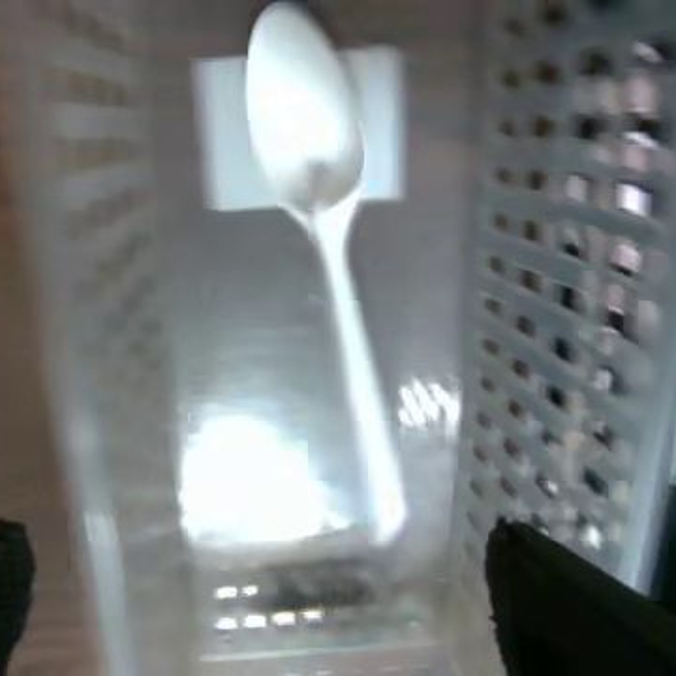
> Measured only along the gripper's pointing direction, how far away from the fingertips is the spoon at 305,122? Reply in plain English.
The forward offset of the spoon at 305,122 from the gripper's fingertips along the tool axis is 0.126 metres.
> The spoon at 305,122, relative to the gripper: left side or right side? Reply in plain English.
The spoon at 305,122 is positioned to the gripper's right.
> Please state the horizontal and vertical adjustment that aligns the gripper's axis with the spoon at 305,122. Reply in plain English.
The in-plane displacement from the gripper axis to the spoon at 305,122 amounts to 0.017 metres right and 0.049 metres up.
